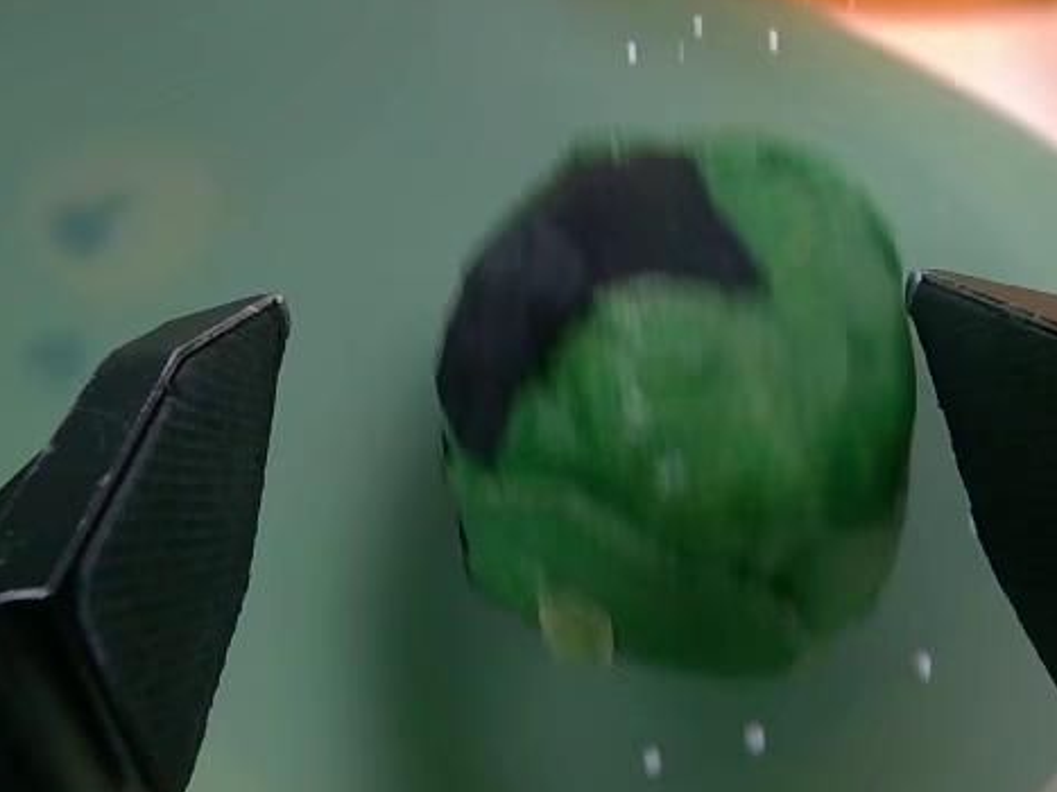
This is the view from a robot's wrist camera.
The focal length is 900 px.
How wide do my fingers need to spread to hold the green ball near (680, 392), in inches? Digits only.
2
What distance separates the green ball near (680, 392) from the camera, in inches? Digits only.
3
